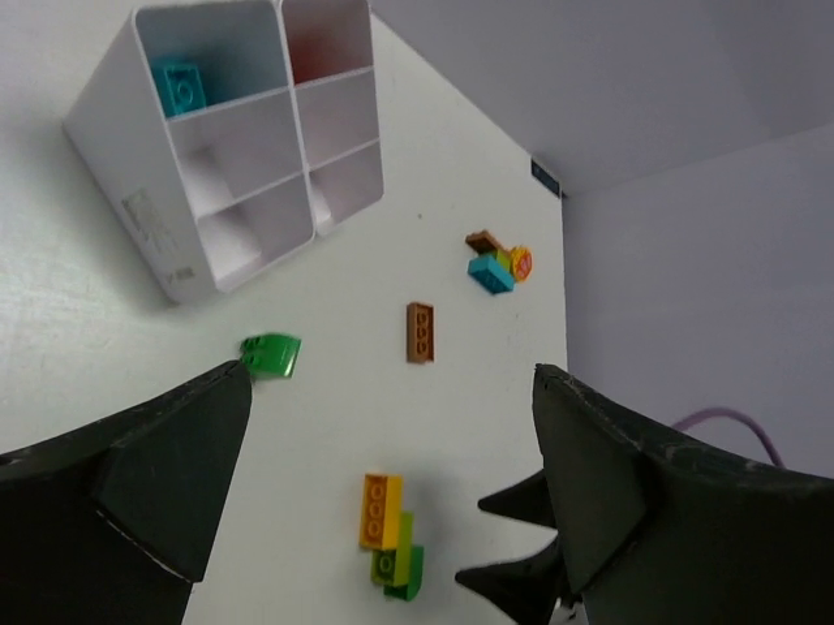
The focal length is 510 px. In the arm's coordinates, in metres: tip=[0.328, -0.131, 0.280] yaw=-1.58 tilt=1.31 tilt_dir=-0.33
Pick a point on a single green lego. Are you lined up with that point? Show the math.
Single green lego: at (270, 353)
Spot straight below the gripper: (70, 417)
Error right in the picture ≈ 0.115 m
Error up in the picture ≈ 0.054 m
Picture right, in the arm's axes = (cos(yaw), sin(yaw)) = (cos(-1.58), sin(-1.58)) = (-0.009, -1.000)
Picture up, in the arm's axes = (-sin(yaw), cos(yaw)) = (1.000, -0.009)
Move = error right * picture right + error up * picture up = 0.115 * (-0.009, -1.000) + 0.054 * (1.000, -0.009) = (0.053, -0.115) m
New position = tip + move = (0.328, -0.131) + (0.053, -0.115) = (0.381, -0.246) m
Distance to move = sqrt(0.053^2 + (-0.115)^2) = 0.127 m
Lined up (within 0.02 m)? 0.127 >= 0.02, so no
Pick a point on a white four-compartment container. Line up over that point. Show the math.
White four-compartment container: at (235, 143)
Spot straight below the gripper: (70, 417)
Error right in the picture ≈ 0.058 m
Error up in the picture ≈ 0.201 m
Picture right, in the arm's axes = (cos(yaw), sin(yaw)) = (cos(-1.58), sin(-1.58)) = (-0.009, -1.000)
Picture up, in the arm's axes = (-sin(yaw), cos(yaw)) = (1.000, -0.009)
Move = error right * picture right + error up * picture up = 0.058 * (-0.009, -1.000) + 0.201 * (1.000, -0.009) = (0.200, -0.060) m
New position = tip + move = (0.328, -0.131) + (0.200, -0.060) = (0.528, -0.191) m
Distance to move = sqrt(0.200^2 + (-0.060)^2) = 0.209 m
Lined up before moving (within 0.02 m)? 0.209 >= 0.02, so no
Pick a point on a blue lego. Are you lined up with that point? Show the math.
Blue lego: at (181, 86)
Spot straight below the gripper: (70, 417)
Error right in the picture ≈ 0.005 m
Error up in the picture ≈ 0.206 m
Picture right, in the arm's axes = (cos(yaw), sin(yaw)) = (cos(-1.58), sin(-1.58)) = (-0.009, -1.000)
Picture up, in the arm's axes = (-sin(yaw), cos(yaw)) = (1.000, -0.009)
Move = error right * picture right + error up * picture up = 0.005 * (-0.009, -1.000) + 0.206 * (1.000, -0.009) = (0.206, -0.007) m
New position = tip + move = (0.328, -0.131) + (0.206, -0.007) = (0.534, -0.138) m
Distance to move = sqrt(0.206^2 + (-0.007)^2) = 0.206 m
Lined up (within 0.02 m)? 0.206 >= 0.02, so no
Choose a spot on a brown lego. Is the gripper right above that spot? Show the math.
Brown lego: at (421, 331)
Spot straight below the gripper: (70, 417)
Error right in the picture ≈ 0.319 m
Error up in the picture ≈ 0.114 m
Picture right, in the arm's axes = (cos(yaw), sin(yaw)) = (cos(-1.58), sin(-1.58)) = (-0.009, -1.000)
Picture up, in the arm's axes = (-sin(yaw), cos(yaw)) = (1.000, -0.009)
Move = error right * picture right + error up * picture up = 0.319 * (-0.009, -1.000) + 0.114 * (1.000, -0.009) = (0.111, -0.320) m
New position = tip + move = (0.328, -0.131) + (0.111, -0.320) = (0.439, -0.451) m
Distance to move = sqrt(0.111^2 + (-0.320)^2) = 0.339 m
Lined up (within 0.02 m)? 0.339 >= 0.02, so no
